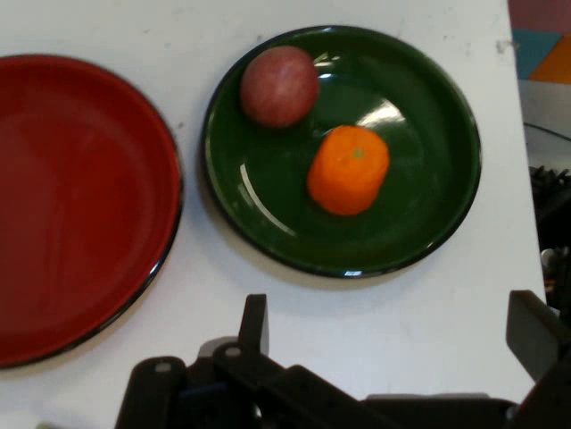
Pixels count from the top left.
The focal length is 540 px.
If the dark red round fruit at column 280, row 80 were picked up and set down at the red plate at column 92, row 182, it would have traveled across the image to the left.
In image terms, the vertical direction the dark red round fruit at column 280, row 80 must move to reach the red plate at column 92, row 182 is down.
